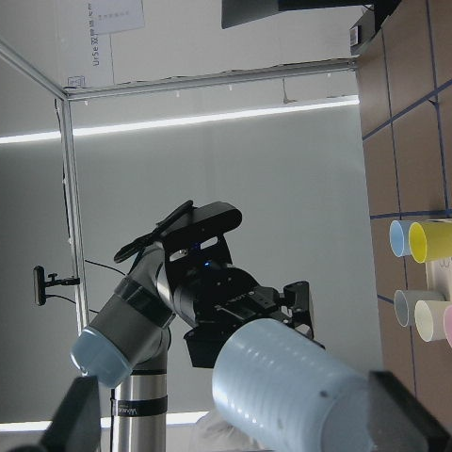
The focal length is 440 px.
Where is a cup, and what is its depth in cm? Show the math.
Position in the image: (434, 240)
Edges: (439, 221), (439, 258)
Size in pixels = 258 − 221 = 37 px
Actual size ≈ 6.7 cm
Depth = focal length × actual size ÷ size in pixels = 440 × 6.7 ÷ 37 = 79.7 cm
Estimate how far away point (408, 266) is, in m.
1.08
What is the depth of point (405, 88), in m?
1.00
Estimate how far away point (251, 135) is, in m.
2.45
